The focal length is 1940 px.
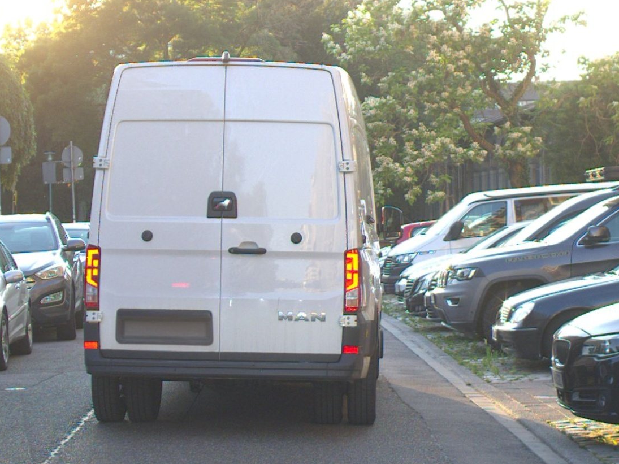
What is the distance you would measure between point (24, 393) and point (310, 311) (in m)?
5.00

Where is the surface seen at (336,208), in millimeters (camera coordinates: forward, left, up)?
(12996, -181, 160)

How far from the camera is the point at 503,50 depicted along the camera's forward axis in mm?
64984

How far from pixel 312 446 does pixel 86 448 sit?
1.49m

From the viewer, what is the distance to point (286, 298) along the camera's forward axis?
13.0 m

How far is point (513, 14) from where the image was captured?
66.6 meters

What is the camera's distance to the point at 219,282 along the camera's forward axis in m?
13.0

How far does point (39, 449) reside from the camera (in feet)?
41.8

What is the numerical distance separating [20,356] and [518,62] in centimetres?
4683

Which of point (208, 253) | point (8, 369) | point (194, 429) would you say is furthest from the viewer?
point (8, 369)

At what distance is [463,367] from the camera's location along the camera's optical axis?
20924 millimetres

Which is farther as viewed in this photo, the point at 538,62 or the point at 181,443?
the point at 538,62

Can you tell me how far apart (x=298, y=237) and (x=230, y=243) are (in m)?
0.46

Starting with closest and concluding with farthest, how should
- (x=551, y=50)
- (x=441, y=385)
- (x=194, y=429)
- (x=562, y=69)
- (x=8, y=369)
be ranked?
(x=194, y=429) → (x=441, y=385) → (x=8, y=369) → (x=551, y=50) → (x=562, y=69)

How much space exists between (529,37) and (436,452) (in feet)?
172

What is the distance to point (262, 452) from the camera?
1255 centimetres

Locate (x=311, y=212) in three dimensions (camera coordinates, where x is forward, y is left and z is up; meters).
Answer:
(12.98, -0.02, 0.13)

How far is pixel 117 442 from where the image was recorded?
13037 millimetres

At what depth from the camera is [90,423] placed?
47.1 ft

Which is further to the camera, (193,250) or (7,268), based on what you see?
(7,268)

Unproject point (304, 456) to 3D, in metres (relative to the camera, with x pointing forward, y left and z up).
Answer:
(12.36, 0.03, -1.43)

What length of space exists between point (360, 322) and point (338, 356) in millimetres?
269
